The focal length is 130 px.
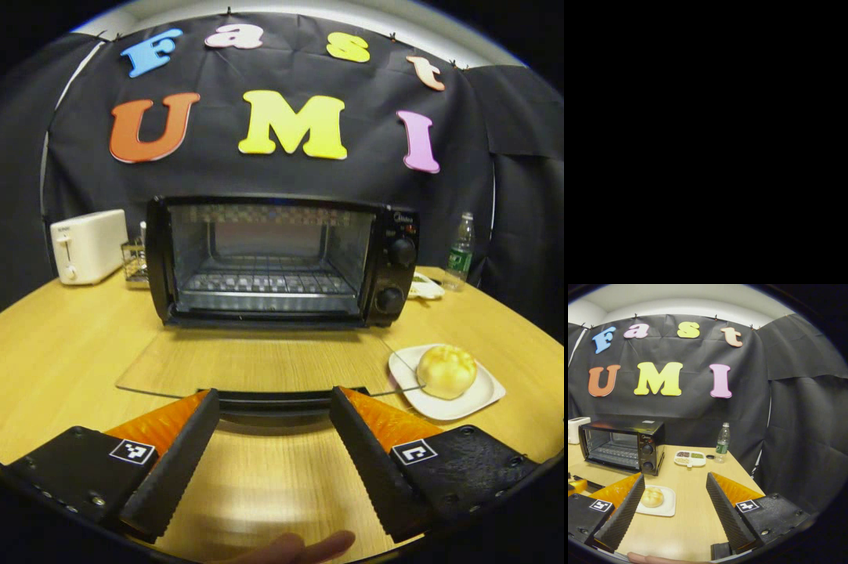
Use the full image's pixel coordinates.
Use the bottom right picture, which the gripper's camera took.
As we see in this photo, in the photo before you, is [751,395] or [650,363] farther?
[751,395]

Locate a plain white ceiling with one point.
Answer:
(674,299)

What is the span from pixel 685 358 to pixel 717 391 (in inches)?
15.47

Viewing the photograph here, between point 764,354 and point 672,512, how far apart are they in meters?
1.43

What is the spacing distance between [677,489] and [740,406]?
2.708ft

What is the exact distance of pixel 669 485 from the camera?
1.260ft

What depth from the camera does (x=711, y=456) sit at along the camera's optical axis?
0.71 m

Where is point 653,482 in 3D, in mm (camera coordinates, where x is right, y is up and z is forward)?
(-188, -249, 383)

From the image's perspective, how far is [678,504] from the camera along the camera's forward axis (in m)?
0.30

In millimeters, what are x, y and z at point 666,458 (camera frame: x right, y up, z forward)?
(-215, -209, 612)

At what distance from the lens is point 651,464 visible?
406 millimetres

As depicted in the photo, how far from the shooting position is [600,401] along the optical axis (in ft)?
2.35

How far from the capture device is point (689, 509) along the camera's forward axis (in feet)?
0.92

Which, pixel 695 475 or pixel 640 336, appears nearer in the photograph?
pixel 695 475

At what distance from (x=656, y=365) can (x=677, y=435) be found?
64.8 cm

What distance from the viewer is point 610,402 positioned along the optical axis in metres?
0.74

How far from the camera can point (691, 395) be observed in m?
0.89

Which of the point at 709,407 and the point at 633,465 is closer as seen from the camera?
the point at 633,465
